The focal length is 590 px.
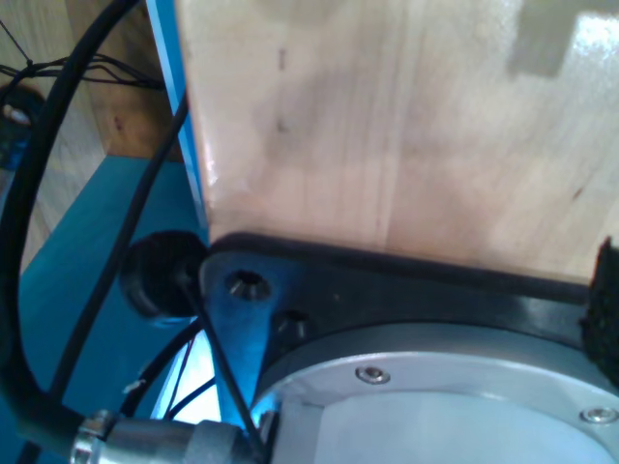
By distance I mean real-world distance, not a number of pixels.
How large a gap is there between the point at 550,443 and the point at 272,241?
0.081 metres

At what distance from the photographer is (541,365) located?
0.124 meters

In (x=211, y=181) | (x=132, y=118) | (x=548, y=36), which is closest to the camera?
(x=548, y=36)

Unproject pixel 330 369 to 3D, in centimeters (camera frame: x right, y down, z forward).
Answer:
(0.5, 3.2, 13.9)

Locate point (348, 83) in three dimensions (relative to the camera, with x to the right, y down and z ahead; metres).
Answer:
(0.007, -0.026, 0.101)

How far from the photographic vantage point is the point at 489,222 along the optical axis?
116mm

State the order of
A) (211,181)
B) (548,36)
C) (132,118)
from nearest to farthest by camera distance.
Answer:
(548,36), (211,181), (132,118)

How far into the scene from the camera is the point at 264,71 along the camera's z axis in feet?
0.335

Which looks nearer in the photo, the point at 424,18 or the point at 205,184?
the point at 424,18

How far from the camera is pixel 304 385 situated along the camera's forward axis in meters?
0.146

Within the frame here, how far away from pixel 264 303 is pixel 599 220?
0.073m

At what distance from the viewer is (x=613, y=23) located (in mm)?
86

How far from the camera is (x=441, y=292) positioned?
12.5cm

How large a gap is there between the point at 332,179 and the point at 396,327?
0.040m

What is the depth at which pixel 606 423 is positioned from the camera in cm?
13.2

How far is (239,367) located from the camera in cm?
16.4

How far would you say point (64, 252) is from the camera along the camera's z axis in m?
1.070

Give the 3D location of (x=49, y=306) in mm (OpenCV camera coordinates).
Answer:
(-430, 119, 992)

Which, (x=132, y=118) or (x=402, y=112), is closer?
(x=402, y=112)

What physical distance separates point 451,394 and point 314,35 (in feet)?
0.299

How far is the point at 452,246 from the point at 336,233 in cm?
2.4

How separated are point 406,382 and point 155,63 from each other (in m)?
0.985

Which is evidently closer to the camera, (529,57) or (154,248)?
(529,57)
